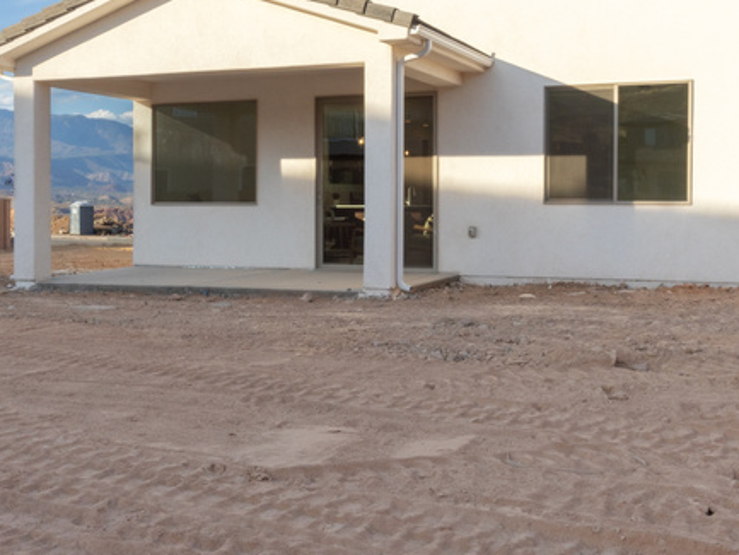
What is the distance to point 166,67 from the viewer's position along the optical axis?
36.0 feet

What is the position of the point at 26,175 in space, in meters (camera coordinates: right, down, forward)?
(-4.29, -1.31, 11.71)

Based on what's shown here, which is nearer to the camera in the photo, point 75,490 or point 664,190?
point 75,490

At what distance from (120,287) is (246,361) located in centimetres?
534

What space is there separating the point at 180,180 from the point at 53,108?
2.07m

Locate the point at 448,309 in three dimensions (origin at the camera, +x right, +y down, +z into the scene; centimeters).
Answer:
(80, 31, 941)

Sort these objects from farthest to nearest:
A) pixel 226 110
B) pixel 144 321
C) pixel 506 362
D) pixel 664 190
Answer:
pixel 226 110
pixel 664 190
pixel 144 321
pixel 506 362

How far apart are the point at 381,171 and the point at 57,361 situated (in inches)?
177

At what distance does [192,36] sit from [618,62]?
5.13 meters

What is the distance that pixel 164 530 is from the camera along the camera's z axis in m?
3.48

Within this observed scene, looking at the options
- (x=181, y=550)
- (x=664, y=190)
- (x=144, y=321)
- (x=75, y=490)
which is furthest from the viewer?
(x=664, y=190)

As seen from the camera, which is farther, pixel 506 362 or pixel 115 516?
pixel 506 362

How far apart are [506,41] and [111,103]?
644 cm

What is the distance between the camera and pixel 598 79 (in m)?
11.1

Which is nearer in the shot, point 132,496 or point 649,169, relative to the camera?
point 132,496

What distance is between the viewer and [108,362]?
6749mm

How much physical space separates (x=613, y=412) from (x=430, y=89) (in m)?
7.72

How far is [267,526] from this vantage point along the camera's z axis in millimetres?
3481

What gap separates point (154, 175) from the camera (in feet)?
45.3

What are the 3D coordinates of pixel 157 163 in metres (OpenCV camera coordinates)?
(-3.13, -1.72, 13.76)

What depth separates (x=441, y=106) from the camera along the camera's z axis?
1193cm

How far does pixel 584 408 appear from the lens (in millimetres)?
5049

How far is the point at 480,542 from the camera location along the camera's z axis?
10.8 feet
